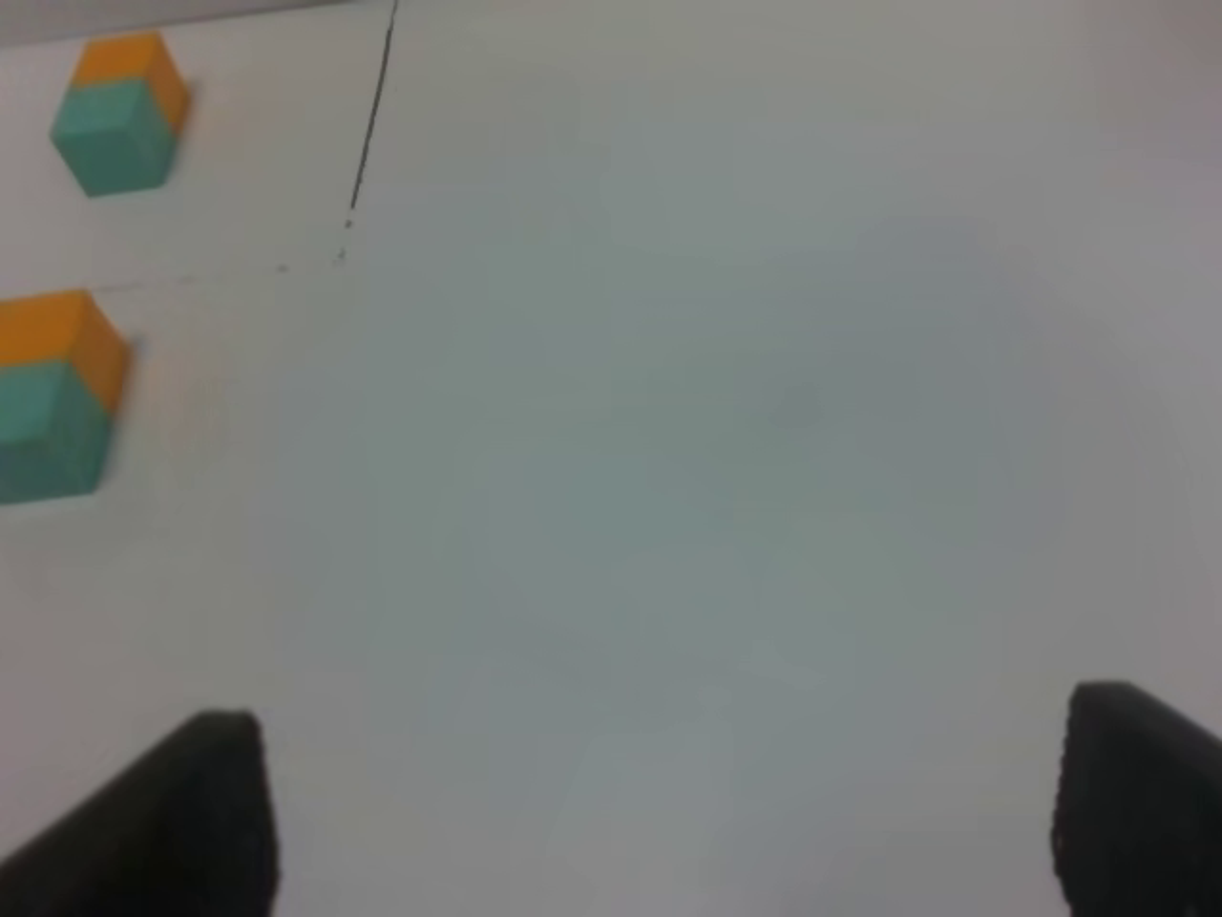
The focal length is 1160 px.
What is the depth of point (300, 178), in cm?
58.7
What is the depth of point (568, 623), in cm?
40.5
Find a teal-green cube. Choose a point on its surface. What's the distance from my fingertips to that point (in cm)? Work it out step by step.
Where the fingertips would meet: pixel (639, 749), depth ≈ 12.0 cm
Teal-green cube: pixel (111, 134), depth ≈ 57.5 cm
Ahead = object depth - fingertip depth = 57.5 - 12.0 = 45.5 cm
Right of the fingertips ≈ -24.9 cm
Down from the fingertips ≈ -18.9 cm
Distance = √(ahead² + right² + down²) = √(45.5² + (-24.9)² + (-18.9)²) = 55.2 cm
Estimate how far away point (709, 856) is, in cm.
34.9
